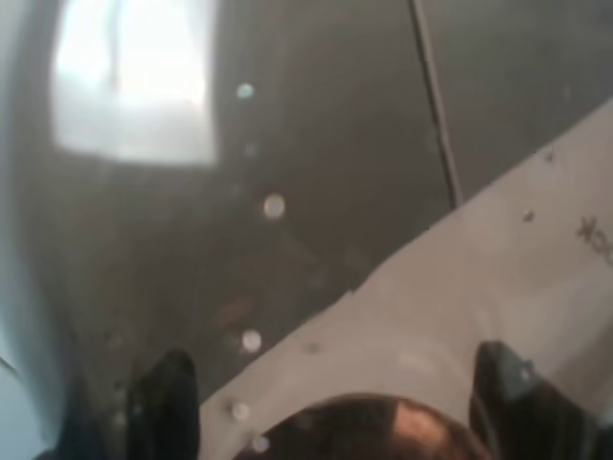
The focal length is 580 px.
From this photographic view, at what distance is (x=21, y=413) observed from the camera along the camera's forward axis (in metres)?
0.429
